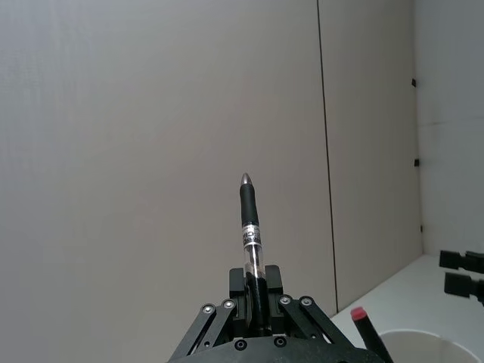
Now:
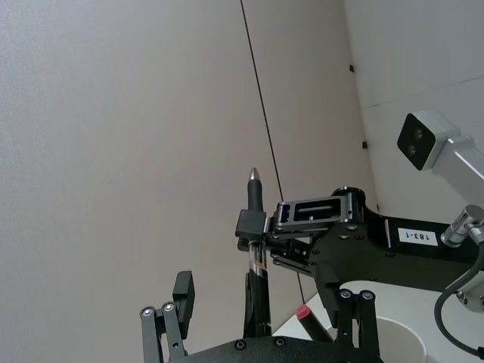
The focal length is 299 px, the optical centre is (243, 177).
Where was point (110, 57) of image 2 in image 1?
[195, 44]
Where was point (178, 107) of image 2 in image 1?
[247, 99]
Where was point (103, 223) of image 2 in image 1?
[169, 199]
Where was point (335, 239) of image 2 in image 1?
moved
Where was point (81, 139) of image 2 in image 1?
[161, 117]
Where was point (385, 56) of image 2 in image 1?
[453, 74]
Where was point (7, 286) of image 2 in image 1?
[85, 242]
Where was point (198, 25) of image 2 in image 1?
[275, 23]
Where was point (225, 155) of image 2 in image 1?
[283, 152]
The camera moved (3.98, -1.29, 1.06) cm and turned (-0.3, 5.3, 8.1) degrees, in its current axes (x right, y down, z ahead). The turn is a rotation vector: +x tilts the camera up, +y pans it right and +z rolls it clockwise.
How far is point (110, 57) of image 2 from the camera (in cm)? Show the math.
In image 1: (195, 44)
Lens distortion: small
Without the rotation = (195, 44) rotated by (0.3, -5.3, -8.1) degrees = (147, 49)
Disparity in x = 147 − 110 = 37 px
Pixels from centre = 147 − 243 = -96 px
Depth = (focal length × move right − pixels from centre × move ahead) / disparity = (299 × 3.98 − (-96) × 1.06) / 37 = (1190.02 − (-101.76)) / 37 = 1291.78 / 37 = 34.9 cm
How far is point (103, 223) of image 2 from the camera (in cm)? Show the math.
In image 1: (169, 199)
Lens distortion: small
Without the rotation = (169, 199) rotated by (0.3, -5.3, -8.1) degrees = (143, 210)
Disparity in x = 143 − 103 = 40 px
Pixels from centre = 143 − 243 = -100 px
Depth = (focal length × move right − pixels from centre × move ahead) / disparity = (299 × 3.98 − (-100) × 1.06) / 40 = (1190.02 − (-106)) / 40 = 1296.02 / 40 = 32.4 cm
